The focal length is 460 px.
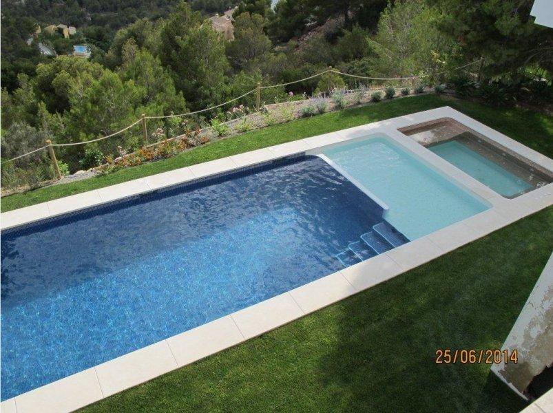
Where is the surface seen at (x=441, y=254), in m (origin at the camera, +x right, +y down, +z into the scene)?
(2.89, 0.84, 8.03)

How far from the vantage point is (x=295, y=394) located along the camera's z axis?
580 cm

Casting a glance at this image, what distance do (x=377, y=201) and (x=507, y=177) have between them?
3.63m

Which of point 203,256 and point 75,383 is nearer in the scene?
point 75,383

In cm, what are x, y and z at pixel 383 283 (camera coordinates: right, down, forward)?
(173, 125, 746)

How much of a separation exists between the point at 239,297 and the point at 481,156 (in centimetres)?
755

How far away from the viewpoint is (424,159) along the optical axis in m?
10.8

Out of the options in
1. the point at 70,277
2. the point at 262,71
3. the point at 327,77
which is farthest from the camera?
the point at 262,71

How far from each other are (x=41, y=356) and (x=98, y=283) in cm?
147

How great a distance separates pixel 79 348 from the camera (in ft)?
21.6

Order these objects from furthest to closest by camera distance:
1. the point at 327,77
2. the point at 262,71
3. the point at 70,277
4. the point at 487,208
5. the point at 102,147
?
the point at 262,71
the point at 327,77
the point at 102,147
the point at 487,208
the point at 70,277

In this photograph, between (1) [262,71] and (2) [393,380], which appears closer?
(2) [393,380]

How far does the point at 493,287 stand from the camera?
293 inches

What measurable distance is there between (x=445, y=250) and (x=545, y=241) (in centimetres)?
197

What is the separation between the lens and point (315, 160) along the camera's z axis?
10953mm

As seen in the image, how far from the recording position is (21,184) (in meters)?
9.75

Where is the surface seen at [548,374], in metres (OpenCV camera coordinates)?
(3.34, 2.07, 5.64)

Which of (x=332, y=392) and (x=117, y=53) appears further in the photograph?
(x=117, y=53)

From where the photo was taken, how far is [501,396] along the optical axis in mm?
5852

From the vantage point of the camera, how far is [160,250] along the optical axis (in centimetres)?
828

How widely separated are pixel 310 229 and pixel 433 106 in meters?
6.76

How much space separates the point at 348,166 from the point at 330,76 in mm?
8128

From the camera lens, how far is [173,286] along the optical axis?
762cm
